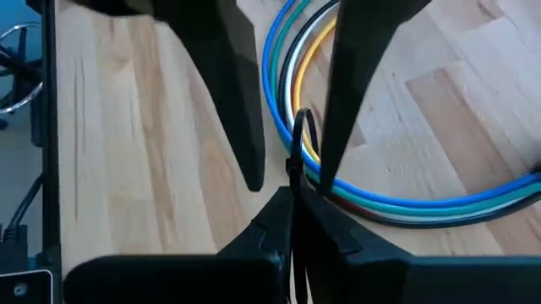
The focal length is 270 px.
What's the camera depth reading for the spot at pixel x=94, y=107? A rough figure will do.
28cm.

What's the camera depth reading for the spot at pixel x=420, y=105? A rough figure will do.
20cm.

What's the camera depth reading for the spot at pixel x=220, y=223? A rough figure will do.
21cm.

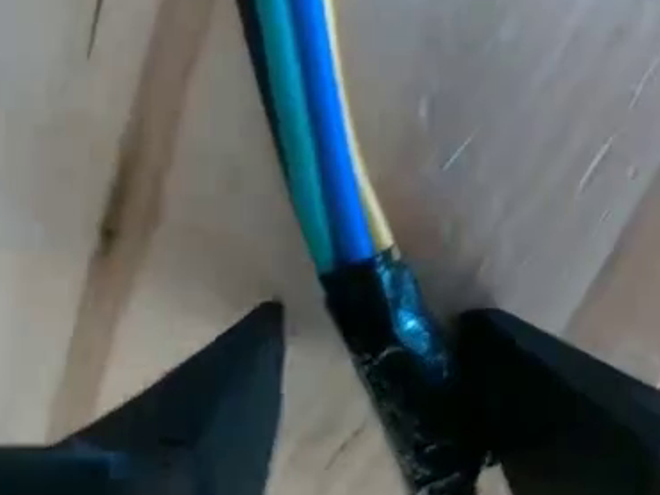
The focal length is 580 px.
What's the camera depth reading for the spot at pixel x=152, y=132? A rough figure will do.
9cm.

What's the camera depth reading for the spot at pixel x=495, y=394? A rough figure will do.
9cm.

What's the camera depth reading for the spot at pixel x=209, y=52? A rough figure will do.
8cm.

